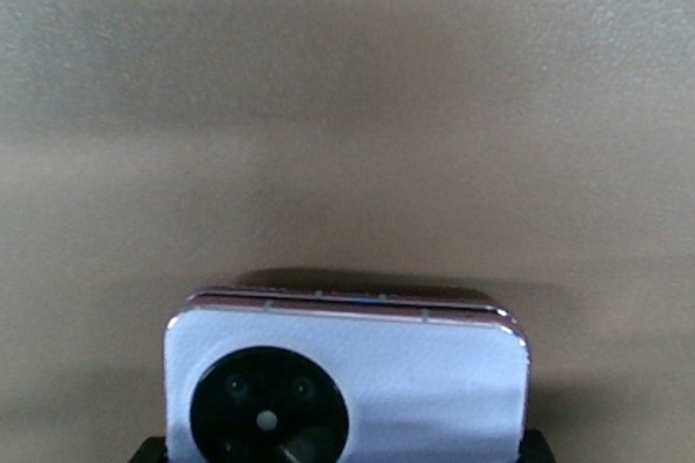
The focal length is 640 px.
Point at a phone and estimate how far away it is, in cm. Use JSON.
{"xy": [343, 427], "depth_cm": 12.9}
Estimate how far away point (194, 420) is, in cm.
12.9
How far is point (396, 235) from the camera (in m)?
0.14
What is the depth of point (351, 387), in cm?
12.9
